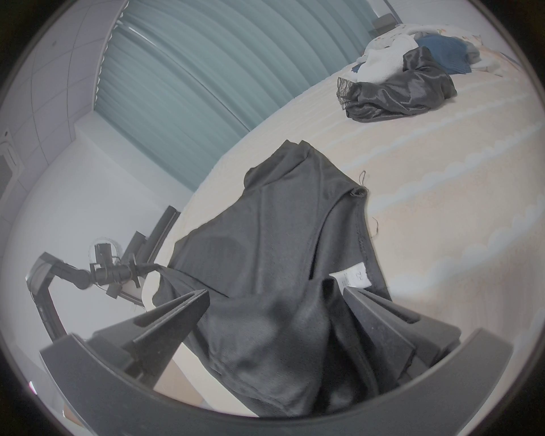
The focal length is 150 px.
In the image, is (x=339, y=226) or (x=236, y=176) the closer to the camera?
(x=339, y=226)

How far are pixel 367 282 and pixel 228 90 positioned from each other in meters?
1.755

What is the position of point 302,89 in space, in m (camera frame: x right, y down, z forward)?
(0.278, -1.171, 1.071)

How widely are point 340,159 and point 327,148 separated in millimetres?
48

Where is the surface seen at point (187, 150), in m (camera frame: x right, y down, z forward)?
(-1.178, -0.926, 1.767)

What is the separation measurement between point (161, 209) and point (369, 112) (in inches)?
104.38

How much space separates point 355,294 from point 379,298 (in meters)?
0.014

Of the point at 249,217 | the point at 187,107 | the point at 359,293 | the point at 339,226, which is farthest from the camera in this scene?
the point at 187,107

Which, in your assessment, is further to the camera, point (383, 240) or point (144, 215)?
point (144, 215)

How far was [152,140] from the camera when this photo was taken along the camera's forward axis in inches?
63.83

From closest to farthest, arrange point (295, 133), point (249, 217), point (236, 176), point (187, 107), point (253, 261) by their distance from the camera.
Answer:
point (253, 261) → point (249, 217) → point (295, 133) → point (236, 176) → point (187, 107)

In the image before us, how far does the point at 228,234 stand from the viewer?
0.897ft

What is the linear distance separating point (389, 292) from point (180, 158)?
2.476 metres

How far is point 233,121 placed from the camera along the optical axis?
1410 mm

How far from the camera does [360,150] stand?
0.175 metres

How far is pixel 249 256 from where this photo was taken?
19.5cm

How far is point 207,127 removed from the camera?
1.492m

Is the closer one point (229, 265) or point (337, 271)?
point (337, 271)

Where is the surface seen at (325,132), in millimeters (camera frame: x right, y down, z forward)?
(110, -176, 269)

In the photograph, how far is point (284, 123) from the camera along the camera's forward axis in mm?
558

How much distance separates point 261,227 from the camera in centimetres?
21.3

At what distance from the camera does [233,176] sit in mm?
549

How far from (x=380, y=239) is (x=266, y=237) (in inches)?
5.18
